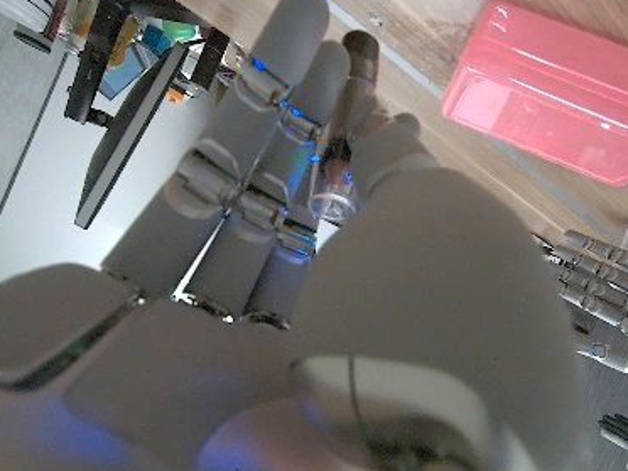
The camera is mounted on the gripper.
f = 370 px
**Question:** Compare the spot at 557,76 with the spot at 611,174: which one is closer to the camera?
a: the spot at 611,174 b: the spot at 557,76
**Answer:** b

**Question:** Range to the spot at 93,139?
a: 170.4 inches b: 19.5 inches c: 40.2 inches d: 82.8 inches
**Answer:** d

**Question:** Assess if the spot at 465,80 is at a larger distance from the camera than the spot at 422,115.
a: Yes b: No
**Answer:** b

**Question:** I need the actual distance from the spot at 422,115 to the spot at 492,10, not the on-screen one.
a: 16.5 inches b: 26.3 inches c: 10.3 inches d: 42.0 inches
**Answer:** c

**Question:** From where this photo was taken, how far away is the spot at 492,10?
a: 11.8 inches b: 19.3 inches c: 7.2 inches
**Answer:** a

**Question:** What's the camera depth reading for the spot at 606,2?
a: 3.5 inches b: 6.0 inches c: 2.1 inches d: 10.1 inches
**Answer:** d

